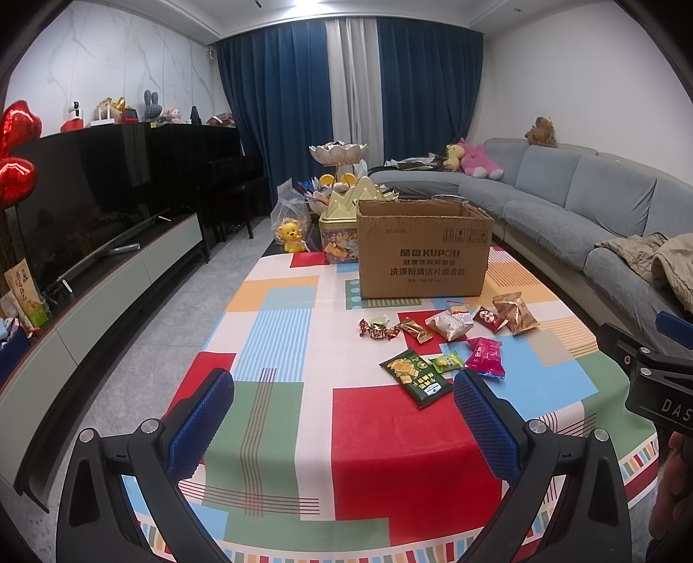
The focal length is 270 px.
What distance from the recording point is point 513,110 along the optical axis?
6.123 feet

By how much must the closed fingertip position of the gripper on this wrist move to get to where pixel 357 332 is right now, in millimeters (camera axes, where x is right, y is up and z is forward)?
(21, -23, 273)

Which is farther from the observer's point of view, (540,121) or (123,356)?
(540,121)

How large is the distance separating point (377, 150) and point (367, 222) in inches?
103.88

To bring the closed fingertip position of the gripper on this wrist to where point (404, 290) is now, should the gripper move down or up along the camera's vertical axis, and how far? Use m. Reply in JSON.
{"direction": "up", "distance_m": 0.042}

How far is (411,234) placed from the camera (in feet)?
1.327

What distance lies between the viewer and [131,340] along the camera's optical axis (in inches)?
41.00

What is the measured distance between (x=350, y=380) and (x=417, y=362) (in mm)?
89

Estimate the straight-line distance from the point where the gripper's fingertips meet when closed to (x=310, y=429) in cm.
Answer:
17.7

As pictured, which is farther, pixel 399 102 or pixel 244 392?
pixel 399 102

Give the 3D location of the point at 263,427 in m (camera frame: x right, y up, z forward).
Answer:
(-0.090, -0.150, 0.264)

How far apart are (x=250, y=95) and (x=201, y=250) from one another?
1.884 meters

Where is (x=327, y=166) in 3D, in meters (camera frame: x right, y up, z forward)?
(-0.053, 0.418, 0.797)

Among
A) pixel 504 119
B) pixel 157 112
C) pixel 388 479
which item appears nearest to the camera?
pixel 388 479

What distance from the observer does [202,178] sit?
1548mm

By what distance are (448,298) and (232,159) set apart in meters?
2.063

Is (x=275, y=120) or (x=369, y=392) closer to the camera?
(x=369, y=392)

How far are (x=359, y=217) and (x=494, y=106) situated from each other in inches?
127.70

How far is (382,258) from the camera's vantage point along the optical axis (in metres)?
0.431

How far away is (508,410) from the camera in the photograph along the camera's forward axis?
0.072m

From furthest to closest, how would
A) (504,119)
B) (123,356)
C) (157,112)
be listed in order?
(504,119), (157,112), (123,356)

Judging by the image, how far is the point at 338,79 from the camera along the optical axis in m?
2.115

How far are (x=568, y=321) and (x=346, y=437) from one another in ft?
1.466

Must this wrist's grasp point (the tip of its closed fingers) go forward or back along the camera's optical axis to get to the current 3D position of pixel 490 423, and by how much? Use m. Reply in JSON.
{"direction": "back", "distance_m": 0.058}

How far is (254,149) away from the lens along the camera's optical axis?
2.525m

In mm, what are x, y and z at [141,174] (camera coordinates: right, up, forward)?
(-1396, 831, 1309)

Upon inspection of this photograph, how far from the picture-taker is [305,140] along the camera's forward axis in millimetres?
2455
